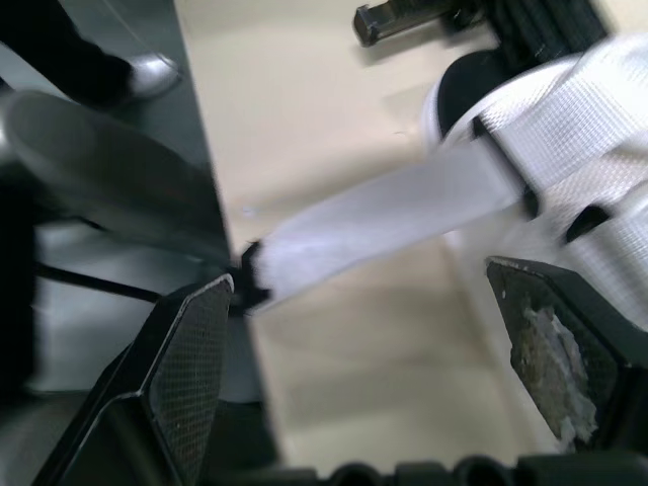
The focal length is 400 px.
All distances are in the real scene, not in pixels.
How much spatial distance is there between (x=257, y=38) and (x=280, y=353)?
0.484 feet

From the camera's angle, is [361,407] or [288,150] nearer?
[361,407]

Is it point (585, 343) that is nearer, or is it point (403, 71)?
point (585, 343)

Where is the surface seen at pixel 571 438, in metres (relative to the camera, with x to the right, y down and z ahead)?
(0.045, 0.036, 0.072)

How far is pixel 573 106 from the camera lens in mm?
100

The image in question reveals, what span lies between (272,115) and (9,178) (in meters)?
0.225

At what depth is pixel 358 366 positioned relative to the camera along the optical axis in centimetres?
14.0

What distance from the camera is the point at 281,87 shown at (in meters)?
0.181

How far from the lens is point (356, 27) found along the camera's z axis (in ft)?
0.578

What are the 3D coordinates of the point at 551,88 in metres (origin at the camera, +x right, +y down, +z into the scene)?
(0.063, -0.043, 0.111)

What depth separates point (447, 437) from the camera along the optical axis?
13.2cm

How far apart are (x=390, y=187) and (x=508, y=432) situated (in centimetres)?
9.1

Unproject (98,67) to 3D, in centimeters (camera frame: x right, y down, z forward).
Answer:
(-51.1, -39.2, 87.6)

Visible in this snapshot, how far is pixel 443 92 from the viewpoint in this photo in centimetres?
16.2

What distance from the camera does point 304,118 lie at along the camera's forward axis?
6.92 inches

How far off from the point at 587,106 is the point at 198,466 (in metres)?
0.119

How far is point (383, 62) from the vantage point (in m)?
0.184

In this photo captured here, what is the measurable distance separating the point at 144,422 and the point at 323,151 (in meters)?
0.132

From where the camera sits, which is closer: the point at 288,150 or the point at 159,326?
the point at 159,326

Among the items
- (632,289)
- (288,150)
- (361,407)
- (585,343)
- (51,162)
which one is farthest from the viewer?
(51,162)

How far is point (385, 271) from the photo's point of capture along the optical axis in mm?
151

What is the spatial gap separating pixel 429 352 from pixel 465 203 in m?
0.059

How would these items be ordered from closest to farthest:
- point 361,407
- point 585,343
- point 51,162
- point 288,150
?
point 585,343 → point 361,407 → point 288,150 → point 51,162
